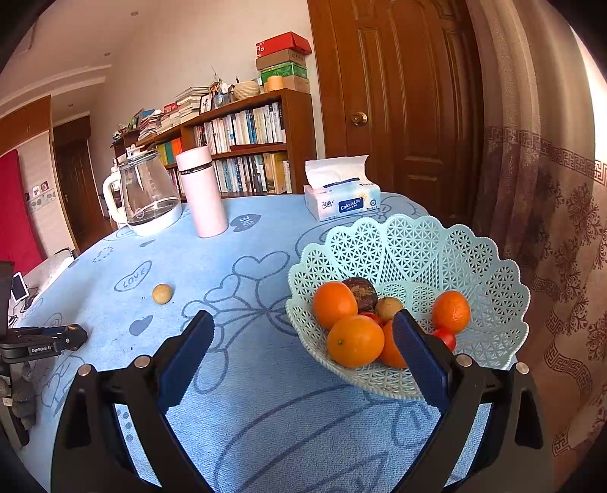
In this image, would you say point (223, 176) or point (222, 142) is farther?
point (223, 176)

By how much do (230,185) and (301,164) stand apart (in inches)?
20.63

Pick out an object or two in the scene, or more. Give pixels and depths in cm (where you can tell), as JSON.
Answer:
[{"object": "tan fruit", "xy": [162, 293], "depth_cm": 25.0}, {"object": "pale green lattice basket", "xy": [417, 243], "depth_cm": 25.4}, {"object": "curtain", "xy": [550, 190]}]

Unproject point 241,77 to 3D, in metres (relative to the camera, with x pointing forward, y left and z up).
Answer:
(1.082, 0.353, 1.017)

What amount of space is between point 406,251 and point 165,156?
2004 mm

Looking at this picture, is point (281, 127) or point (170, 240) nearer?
point (170, 240)

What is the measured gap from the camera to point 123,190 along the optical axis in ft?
1.411

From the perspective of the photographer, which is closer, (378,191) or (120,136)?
(378,191)

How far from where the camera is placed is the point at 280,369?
0.173 meters

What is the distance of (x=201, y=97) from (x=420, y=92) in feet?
4.052

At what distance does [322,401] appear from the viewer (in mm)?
144

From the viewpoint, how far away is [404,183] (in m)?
1.030

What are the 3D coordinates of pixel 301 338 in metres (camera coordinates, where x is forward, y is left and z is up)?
(0.142, 0.000, -0.057)

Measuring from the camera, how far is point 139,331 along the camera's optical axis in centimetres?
21.4

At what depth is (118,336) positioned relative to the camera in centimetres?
20.3

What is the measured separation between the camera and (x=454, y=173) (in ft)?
2.890

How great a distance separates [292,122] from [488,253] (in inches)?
38.43

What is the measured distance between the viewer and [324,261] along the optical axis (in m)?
0.242
